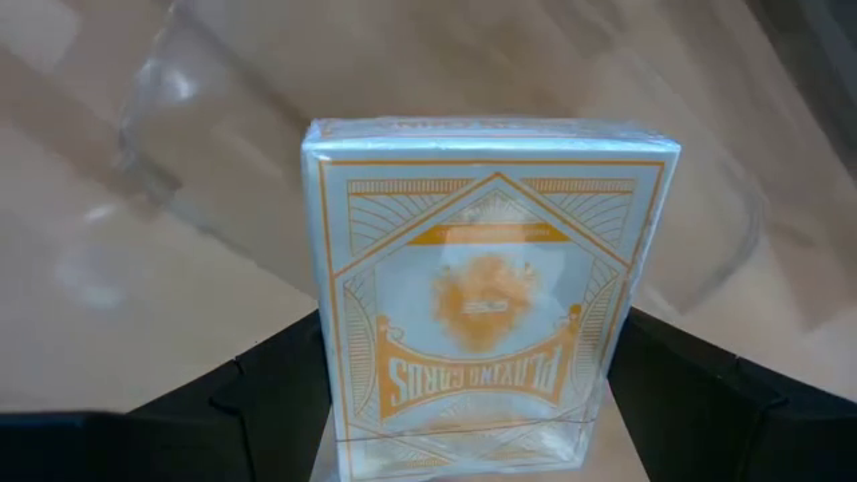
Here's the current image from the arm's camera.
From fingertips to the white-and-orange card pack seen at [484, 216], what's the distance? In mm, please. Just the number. 40
